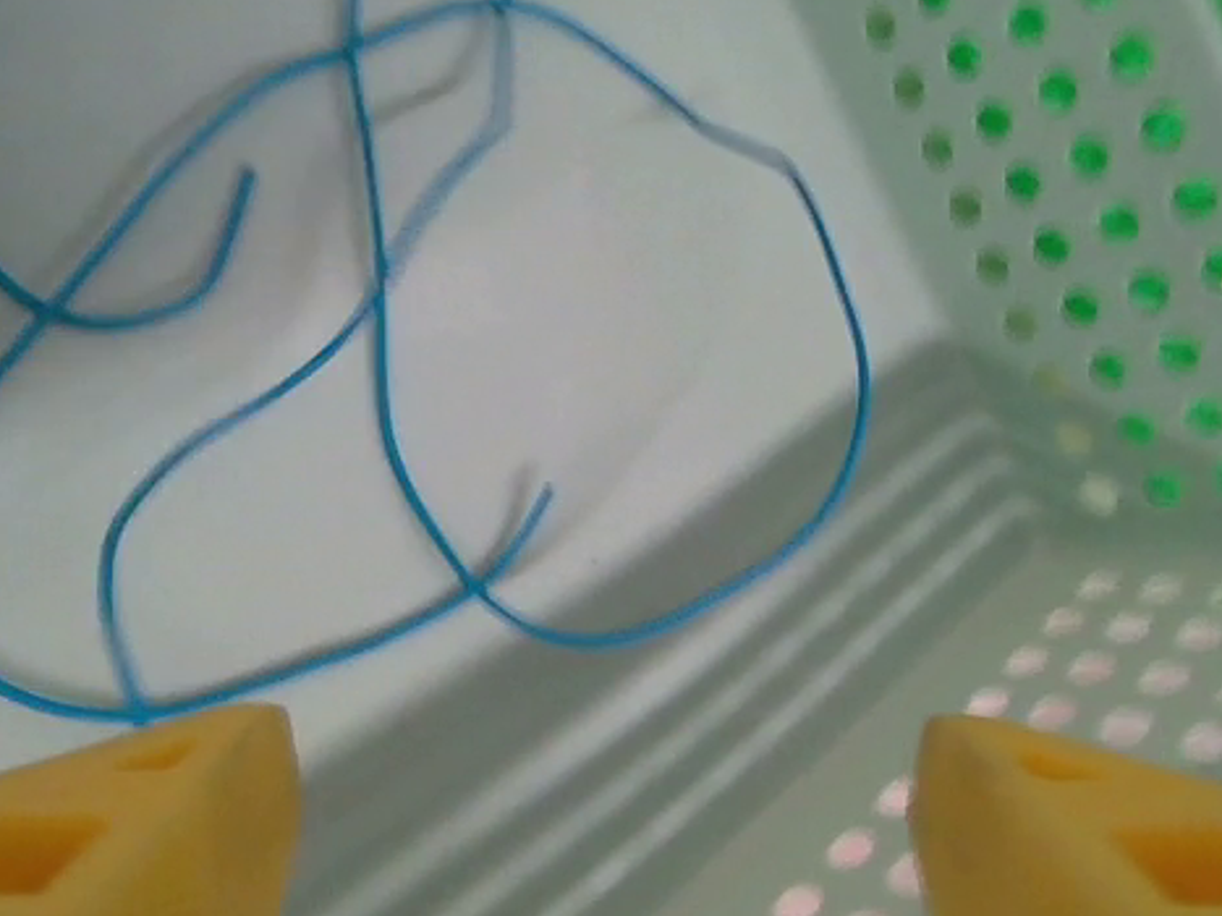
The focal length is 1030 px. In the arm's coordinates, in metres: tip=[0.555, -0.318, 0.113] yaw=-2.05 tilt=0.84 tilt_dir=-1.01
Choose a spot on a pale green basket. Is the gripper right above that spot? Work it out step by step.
Pale green basket: pixel (1008, 142)
Where the gripper would land: (342, 708)
Gap right in the image ≈ 0.122 m
Gap up in the image ≈ 0.113 m
Image right, in the arm's axes = (cos(yaw), sin(yaw)) = (cos(-2.05), sin(-2.05)) = (-0.461, -0.887)
Image up, in the arm's axes = (-sin(yaw), cos(yaw)) = (0.887, -0.461)
Move = gap right × image right + gap up × image up = 0.122 × (-0.461, -0.887) + 0.113 × (0.887, -0.461) = (0.044, -0.160) m
New position = tip + move = (0.555, -0.318) + (0.044, -0.160) = (0.599, -0.478) m
Length of the move = √(0.044² + (-0.160)²) = 0.166 m
Lined up (within 0.02 m)? 0.166 ≥ 0.02, so no
